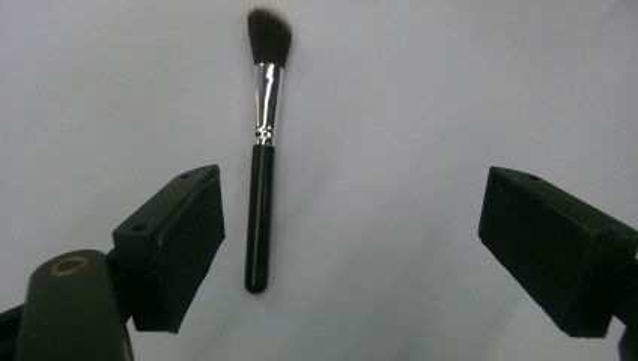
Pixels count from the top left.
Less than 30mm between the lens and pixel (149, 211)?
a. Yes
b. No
b

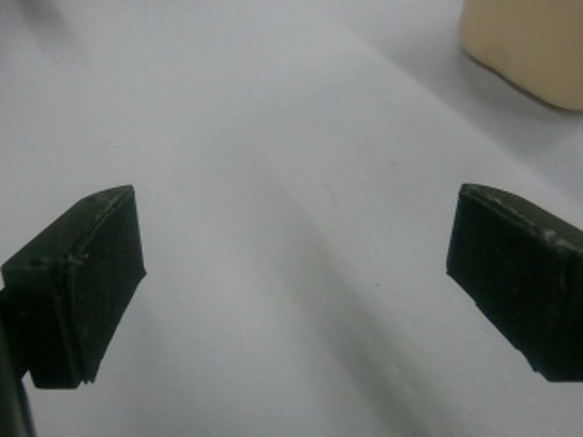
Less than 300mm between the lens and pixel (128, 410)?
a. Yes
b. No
a

